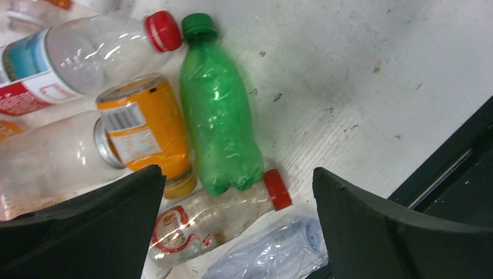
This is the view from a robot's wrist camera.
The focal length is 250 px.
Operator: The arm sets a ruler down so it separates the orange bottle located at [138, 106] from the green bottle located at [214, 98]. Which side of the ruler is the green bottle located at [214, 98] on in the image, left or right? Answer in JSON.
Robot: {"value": "right"}
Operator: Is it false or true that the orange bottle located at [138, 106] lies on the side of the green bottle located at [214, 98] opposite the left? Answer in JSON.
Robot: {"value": "false"}
